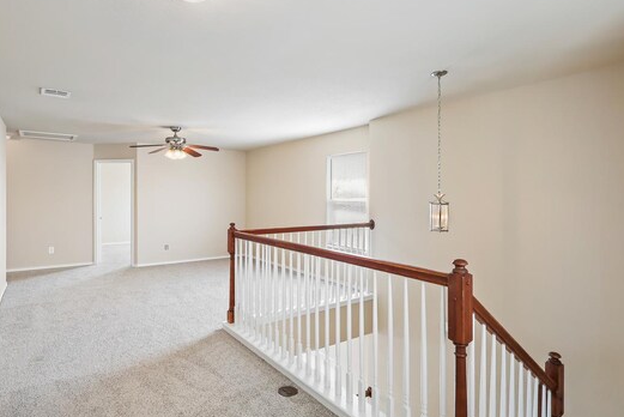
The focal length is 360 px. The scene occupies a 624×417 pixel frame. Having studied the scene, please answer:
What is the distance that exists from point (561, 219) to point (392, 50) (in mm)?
2080

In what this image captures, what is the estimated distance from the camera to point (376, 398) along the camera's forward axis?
2161mm

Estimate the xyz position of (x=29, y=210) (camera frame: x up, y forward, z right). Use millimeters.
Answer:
(-28, 5787, -4858)

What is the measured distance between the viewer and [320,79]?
124 inches

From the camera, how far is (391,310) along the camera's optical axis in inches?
86.3

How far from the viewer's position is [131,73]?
287 cm

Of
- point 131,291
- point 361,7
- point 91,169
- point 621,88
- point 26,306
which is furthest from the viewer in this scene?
point 91,169

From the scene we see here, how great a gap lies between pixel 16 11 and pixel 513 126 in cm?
393

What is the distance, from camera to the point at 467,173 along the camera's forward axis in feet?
12.7

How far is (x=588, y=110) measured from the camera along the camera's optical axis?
308cm

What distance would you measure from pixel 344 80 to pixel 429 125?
1.47m

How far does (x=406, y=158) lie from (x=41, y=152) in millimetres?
6008

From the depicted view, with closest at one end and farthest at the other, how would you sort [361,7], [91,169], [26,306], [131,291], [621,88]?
[361,7] < [621,88] < [26,306] < [131,291] < [91,169]

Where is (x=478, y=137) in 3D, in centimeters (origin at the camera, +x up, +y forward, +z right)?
(73, 377, 167)

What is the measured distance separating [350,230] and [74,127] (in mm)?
4183

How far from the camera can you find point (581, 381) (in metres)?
3.15

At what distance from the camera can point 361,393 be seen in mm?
2255

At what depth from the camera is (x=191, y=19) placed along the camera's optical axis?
80.2 inches

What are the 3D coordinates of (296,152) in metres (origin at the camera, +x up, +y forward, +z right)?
(1.00, 6.36, -0.30)

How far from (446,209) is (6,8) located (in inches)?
133

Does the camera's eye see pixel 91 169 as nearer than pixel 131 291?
No

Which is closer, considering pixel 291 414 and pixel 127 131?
pixel 291 414

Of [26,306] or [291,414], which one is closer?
[291,414]
